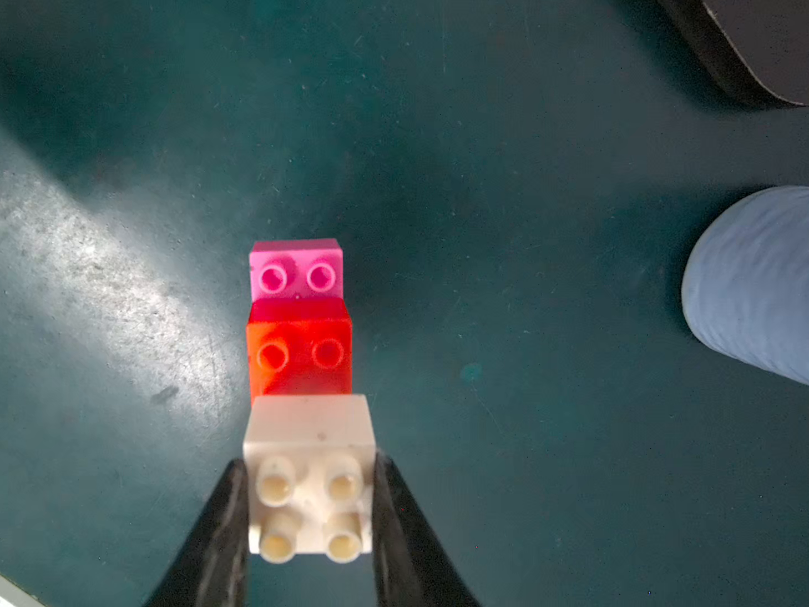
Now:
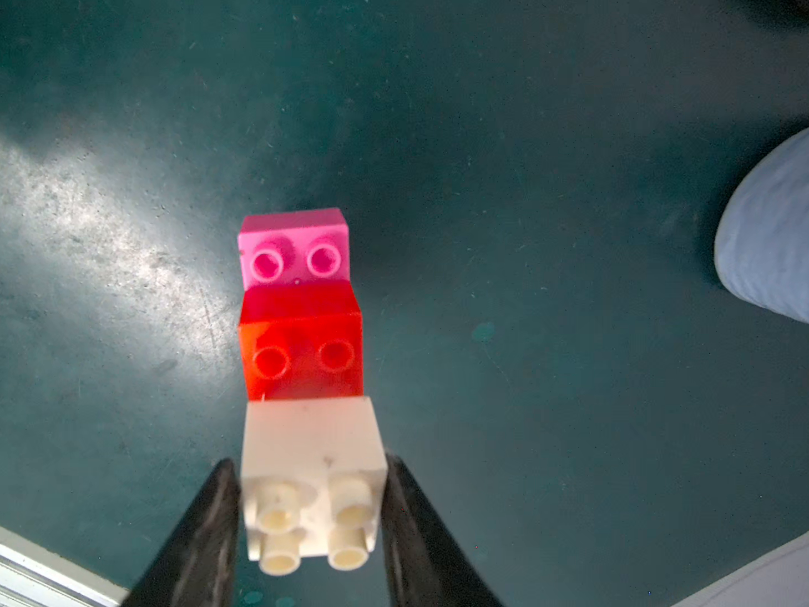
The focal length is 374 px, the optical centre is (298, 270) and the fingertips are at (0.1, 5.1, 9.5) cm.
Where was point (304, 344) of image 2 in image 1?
[302, 342]
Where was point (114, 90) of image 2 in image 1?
[146, 139]
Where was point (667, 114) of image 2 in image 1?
[625, 179]
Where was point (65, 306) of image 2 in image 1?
[78, 329]
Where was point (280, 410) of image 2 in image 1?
[281, 400]
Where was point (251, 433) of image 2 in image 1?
[255, 420]
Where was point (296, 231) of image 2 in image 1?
[298, 252]
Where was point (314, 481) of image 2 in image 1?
[309, 454]
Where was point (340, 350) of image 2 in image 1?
[332, 349]
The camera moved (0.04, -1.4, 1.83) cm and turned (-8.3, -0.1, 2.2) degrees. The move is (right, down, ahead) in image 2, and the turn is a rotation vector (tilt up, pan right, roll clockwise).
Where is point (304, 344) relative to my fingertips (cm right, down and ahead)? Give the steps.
Same point in image 1: (302, 342)
Lens distortion: small
Corrected for the turn = (302, 342) rotated by (8.3, 0.1, -2.2) degrees = (304, 287)
Disparity in y = 287 - 344 = -57 px
Pixels from centre = 287 - 270 = 17 px
Depth = (focal length × move down - pixels from centre × move ahead) / disparity = (374 × (-1.4) - 17 × 1.83) / (-57) = (-523.6 - 31.11) / (-57) = -554.71 / (-57) = 9.7 cm
Right of the camera = (x - centre x) × depth / focal length = (304 - 298) × 9.7 / 374 = 0.2 cm
Down from the camera = (y - centre y) × depth / focal length = (344 - 270) × 9.7 / 374 = 1.9 cm
Offset = (right, down, depth) - fingertips = (0.2, 1.9, 9.7) - (0.1, 5.1, 9.5) = (0.1, -3.2, 0.2) cm
If I closed now, would that point be between the fingertips? no
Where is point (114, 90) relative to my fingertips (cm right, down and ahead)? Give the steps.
Same point in image 1: (146, 139)
Lens distortion: small
Corrected for the turn = (146, 139) rotated by (8.3, 0.1, -2.2) degrees = (131, 81)
Disparity in x = 131 - 114 = 17 px
Pixels from centre = 131 - 298 = -167 px
Depth = (focal length × move right - pixels from centre × move ahead) / disparity = (374 × 0.04 - (-167) × 1.83) / 17 = (14.96 - (-305.61)) / 17 = 320.57 / 17 = 18.9 cm
Right of the camera ≈ -9.4 cm
Down from the camera ≈ -8.5 cm
Offset = (right, down, depth) - fingertips = (-9.4, -8.5, 18.9) - (0.1, 5.1, 9.5) = (-9.5, -13.6, 9.4) cm
If I closed now, would that point be between the fingertips? no
